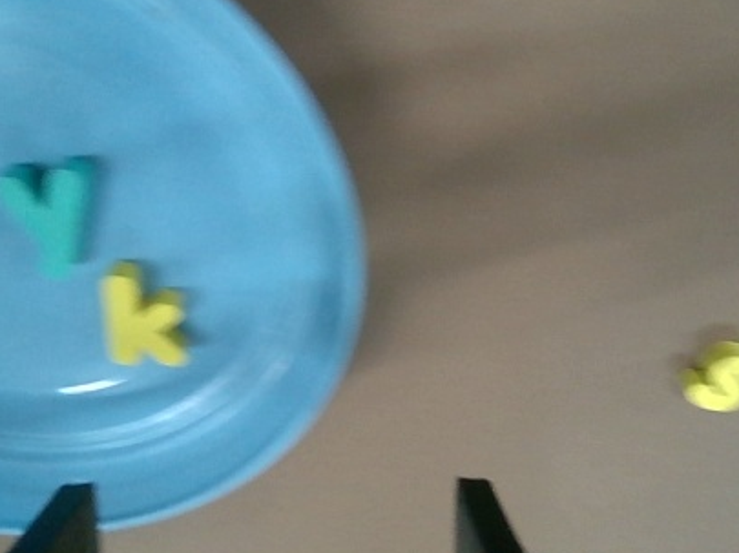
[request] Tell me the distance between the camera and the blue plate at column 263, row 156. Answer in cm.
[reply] approx. 17.7 centimetres
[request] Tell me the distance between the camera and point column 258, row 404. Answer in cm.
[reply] approx. 21.7 centimetres
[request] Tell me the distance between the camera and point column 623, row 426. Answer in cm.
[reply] approx. 26.0 centimetres
